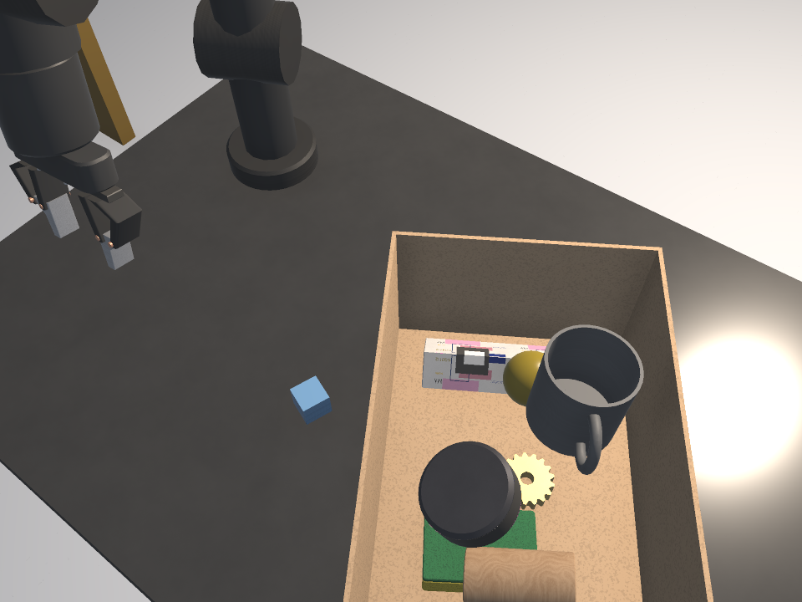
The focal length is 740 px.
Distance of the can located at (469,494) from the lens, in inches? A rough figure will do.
about 24 inches
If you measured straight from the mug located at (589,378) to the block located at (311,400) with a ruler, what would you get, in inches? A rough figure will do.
about 11 inches
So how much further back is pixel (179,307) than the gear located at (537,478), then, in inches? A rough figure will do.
about 6 inches
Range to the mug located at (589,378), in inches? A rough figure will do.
about 27 inches
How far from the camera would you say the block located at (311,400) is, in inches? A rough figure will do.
about 30 inches
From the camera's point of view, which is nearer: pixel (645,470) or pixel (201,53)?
pixel (645,470)
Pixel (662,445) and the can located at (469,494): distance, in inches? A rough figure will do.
about 7 inches
